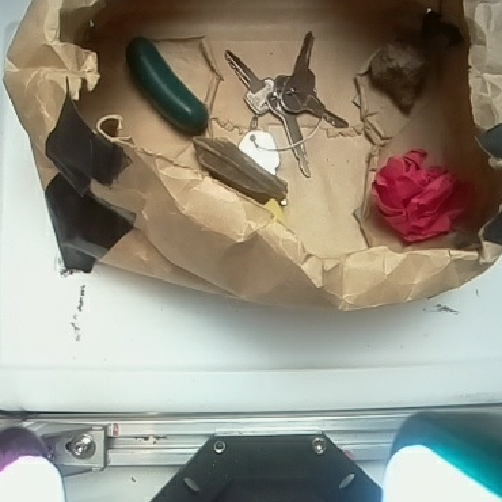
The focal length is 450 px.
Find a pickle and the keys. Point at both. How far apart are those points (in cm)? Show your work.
Pickle: pixel (167, 84), depth ≈ 27.8 cm
Keys: pixel (282, 98), depth ≈ 29.6 cm
Gap in the image plane ≈ 7.6 cm
Depth gap = 29.6 - 27.8 = 1.8 cm
Straight-line distance = √(gap in the image plane² + depth gap²) = √(7.6² + 1.8²) = 7.8 cm
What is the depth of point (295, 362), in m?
0.283
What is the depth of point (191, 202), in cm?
19.2
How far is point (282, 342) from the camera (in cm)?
28.4
